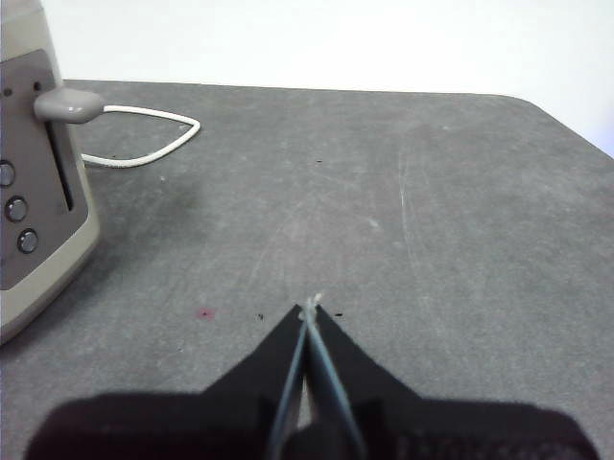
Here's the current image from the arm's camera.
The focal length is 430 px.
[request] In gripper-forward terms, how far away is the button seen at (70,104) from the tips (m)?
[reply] 0.13 meters
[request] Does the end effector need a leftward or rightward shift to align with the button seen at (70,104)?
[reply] Left
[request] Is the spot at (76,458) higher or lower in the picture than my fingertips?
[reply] Lower
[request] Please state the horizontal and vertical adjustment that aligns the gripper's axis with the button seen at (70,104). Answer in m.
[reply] Left: 0.13 meters, up: 0.05 meters
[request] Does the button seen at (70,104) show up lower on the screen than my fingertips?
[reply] No
